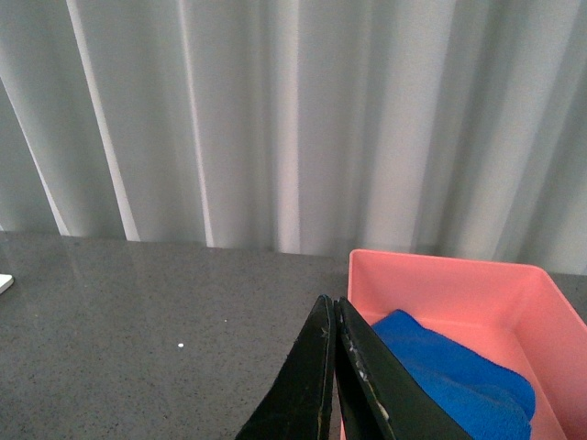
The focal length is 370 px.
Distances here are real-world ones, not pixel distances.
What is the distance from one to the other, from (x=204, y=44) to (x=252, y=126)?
0.144 meters

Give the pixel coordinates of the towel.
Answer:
[454, 376]

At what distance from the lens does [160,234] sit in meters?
0.723

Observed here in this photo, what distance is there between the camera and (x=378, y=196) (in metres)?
0.620

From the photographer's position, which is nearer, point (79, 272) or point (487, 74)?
point (487, 74)

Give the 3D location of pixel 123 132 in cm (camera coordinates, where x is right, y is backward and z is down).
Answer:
(-28.4, -60.4, -15.4)

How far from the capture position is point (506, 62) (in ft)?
1.654

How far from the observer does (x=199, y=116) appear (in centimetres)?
56.0

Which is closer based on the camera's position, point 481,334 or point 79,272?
point 481,334

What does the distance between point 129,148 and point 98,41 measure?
0.545ft

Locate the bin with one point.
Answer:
[440, 280]

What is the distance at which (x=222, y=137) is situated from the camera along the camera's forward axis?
0.592 meters

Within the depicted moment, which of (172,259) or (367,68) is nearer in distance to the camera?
(367,68)

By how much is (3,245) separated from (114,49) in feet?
1.461

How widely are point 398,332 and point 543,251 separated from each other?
360 millimetres

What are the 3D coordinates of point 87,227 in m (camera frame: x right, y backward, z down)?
(-0.414, -0.728, 0.007)

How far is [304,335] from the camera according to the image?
0.081 metres

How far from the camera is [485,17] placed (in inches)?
19.09

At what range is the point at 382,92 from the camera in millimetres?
543
